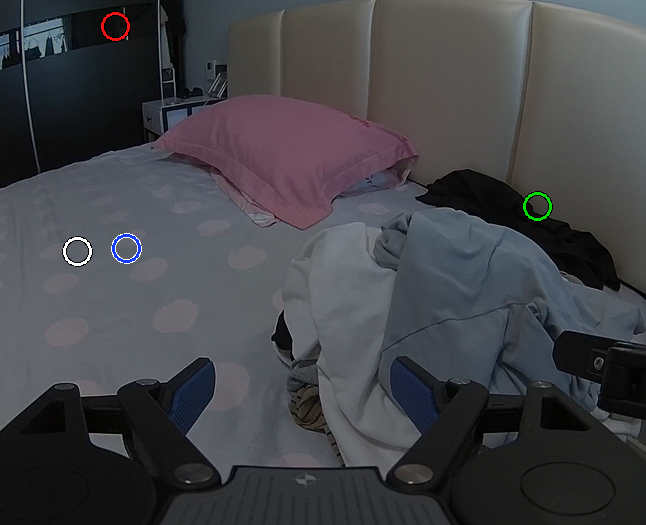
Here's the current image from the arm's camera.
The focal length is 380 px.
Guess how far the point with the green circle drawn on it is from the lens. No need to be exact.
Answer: ~0.73 metres.
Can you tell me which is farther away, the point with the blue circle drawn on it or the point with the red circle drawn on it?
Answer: The point with the red circle drawn on it.
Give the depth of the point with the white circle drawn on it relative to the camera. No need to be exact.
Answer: ~0.59 metres.
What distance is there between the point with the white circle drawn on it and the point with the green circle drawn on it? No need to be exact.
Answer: ~0.95 metres.
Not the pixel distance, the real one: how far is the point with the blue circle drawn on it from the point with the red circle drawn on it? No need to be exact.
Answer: ~2.71 metres.
